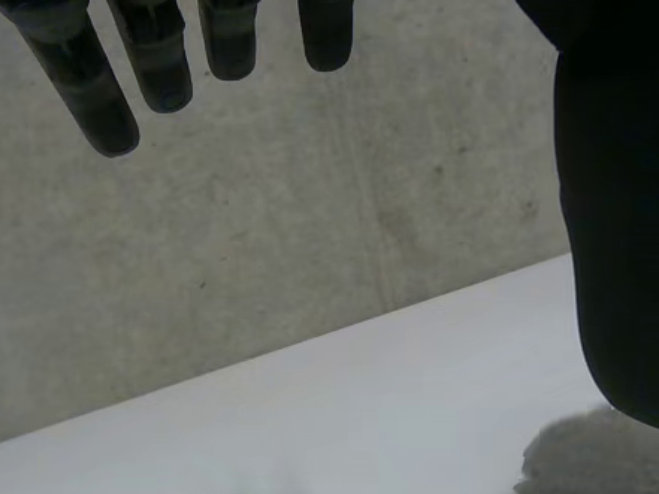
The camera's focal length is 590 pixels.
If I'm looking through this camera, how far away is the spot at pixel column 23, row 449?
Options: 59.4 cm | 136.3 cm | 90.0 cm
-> 59.4 cm
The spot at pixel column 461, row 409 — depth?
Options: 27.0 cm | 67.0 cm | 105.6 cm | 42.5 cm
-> 42.5 cm
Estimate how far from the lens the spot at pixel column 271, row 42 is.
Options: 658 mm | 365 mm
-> 658 mm
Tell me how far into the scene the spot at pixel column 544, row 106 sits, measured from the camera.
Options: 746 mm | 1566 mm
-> 746 mm
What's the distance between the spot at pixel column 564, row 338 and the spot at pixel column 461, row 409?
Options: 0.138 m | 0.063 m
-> 0.138 m
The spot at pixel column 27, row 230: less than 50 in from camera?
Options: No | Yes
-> Yes
